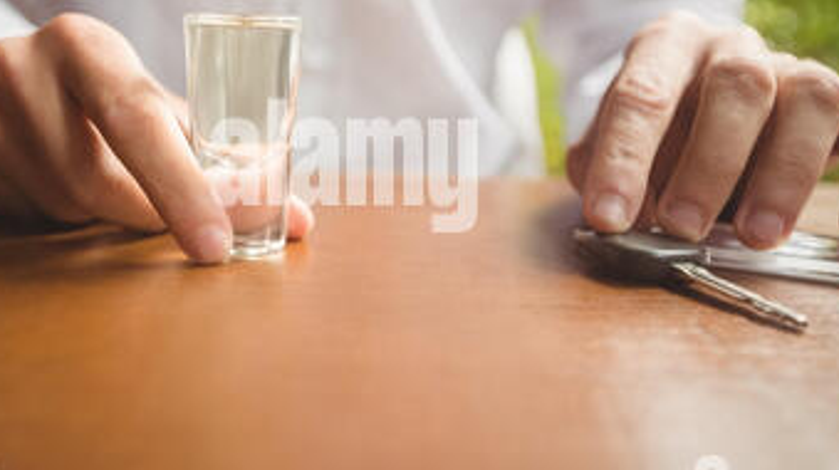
Operator: how far away is the metal key @ [679, 268] from the camera in this shot
A) 18 centimetres
B) 78 centimetres
C) 30 centimetres
D) 48 centimetres
Robot: D) 48 centimetres
Operator: Now find how far the metal key @ [679, 268] is from the shot glass @ [246, 119].
A) 18 centimetres
B) 37 centimetres
Robot: A) 18 centimetres
Operator: What's the real length of the metal key @ [679, 268], longest dimension?
A) 10 centimetres
B) 17 centimetres
C) 30 centimetres
D) 53 centimetres
Robot: A) 10 centimetres
Operator: Does the shot glass @ [246, 119] measure less than 8 centimetres from side to side?
A) No
B) Yes
Robot: B) Yes
Operator: What's your best estimate of how long the shot glass @ [246, 119] is?
A) 10 centimetres
B) 6 centimetres
C) 15 centimetres
Robot: A) 10 centimetres
Operator: Estimate how far from the lens the shot glass @ [246, 119] is.
A) 50 centimetres
B) 25 centimetres
Robot: A) 50 centimetres
